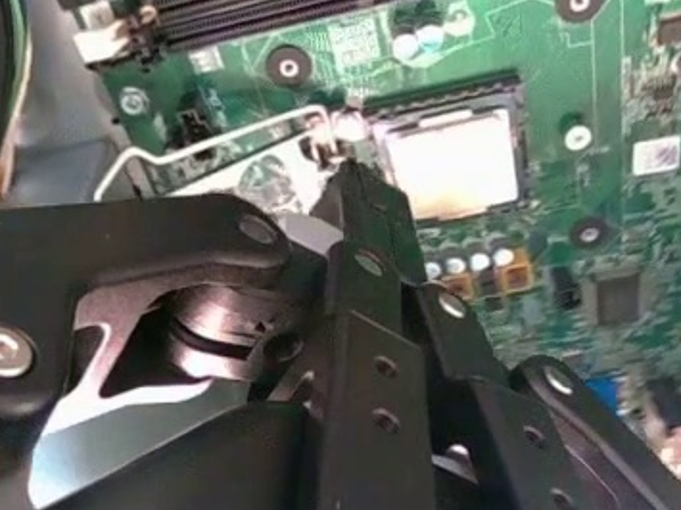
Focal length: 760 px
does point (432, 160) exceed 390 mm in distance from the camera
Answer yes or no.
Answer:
No
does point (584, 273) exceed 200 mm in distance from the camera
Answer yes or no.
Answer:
Yes
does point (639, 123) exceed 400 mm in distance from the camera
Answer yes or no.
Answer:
No
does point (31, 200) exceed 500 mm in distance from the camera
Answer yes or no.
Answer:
No
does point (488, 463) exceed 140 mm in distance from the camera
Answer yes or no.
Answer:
No
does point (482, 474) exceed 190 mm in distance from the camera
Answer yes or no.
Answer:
No
